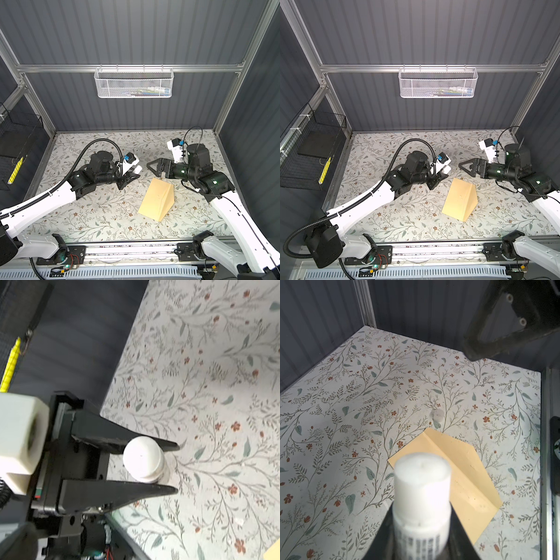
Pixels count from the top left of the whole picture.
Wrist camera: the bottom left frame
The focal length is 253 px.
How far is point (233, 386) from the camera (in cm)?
46.4
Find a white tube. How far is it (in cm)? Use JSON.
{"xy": [143, 459], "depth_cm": 15.2}
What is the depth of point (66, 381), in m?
0.771
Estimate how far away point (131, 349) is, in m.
0.761
